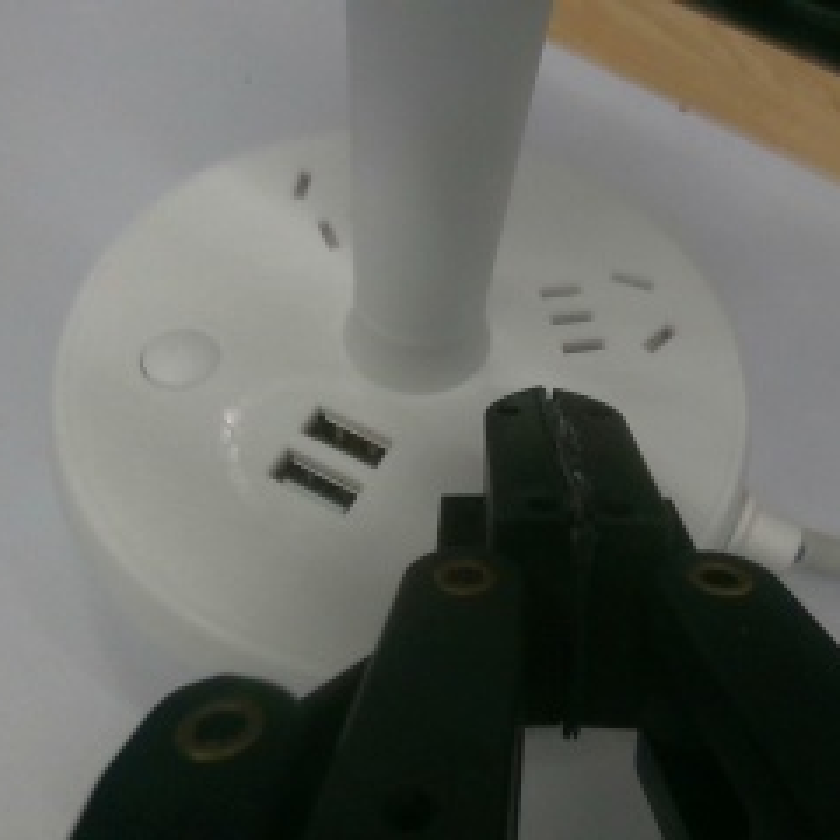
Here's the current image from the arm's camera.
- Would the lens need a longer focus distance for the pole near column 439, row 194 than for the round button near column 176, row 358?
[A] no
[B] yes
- [A]
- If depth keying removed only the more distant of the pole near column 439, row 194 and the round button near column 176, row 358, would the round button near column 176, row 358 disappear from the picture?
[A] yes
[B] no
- [A]
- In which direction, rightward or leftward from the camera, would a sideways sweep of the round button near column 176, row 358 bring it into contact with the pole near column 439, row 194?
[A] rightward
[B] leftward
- [A]
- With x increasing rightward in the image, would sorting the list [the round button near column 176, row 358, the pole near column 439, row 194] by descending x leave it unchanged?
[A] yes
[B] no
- [B]
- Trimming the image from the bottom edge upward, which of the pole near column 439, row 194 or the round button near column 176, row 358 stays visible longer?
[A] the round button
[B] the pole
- [B]
